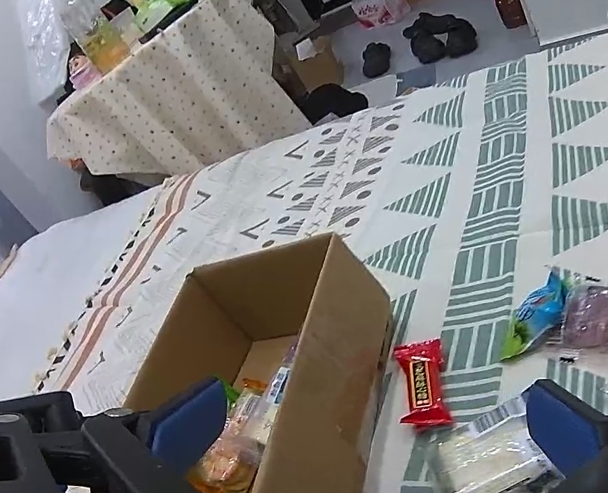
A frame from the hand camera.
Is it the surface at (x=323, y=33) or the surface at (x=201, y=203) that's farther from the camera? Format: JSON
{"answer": "surface at (x=323, y=33)"}
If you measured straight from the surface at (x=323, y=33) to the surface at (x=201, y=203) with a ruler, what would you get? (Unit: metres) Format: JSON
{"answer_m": 2.44}
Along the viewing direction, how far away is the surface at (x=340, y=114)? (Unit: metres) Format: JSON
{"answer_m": 1.76}
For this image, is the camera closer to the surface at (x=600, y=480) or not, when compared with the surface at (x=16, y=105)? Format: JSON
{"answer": true}
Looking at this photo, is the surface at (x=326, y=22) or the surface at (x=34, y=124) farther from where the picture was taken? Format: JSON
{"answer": "surface at (x=326, y=22)"}
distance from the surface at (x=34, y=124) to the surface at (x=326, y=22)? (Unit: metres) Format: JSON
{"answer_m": 2.05}
